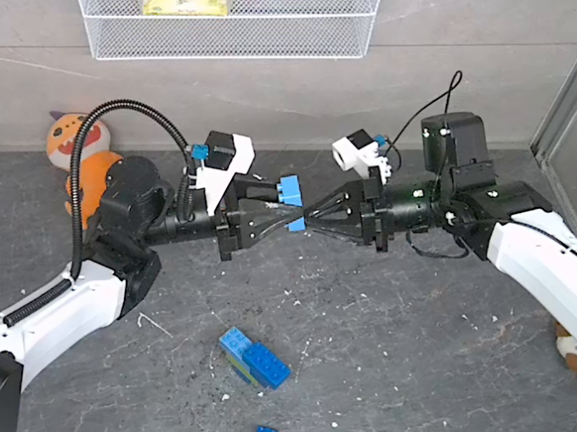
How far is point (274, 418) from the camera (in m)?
0.889
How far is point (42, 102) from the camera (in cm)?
118.3
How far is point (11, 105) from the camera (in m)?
1.181
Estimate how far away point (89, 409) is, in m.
0.901
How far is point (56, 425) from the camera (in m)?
0.889
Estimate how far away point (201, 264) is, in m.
1.062
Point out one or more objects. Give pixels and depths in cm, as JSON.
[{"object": "white wire mesh basket", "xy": [170, 3], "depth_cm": 88.3}]
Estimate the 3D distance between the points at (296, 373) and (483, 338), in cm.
30.5
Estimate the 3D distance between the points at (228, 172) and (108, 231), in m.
0.149
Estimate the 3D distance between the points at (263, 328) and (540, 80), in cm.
69.4
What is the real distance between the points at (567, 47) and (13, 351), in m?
1.060
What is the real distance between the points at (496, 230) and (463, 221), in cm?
3.5
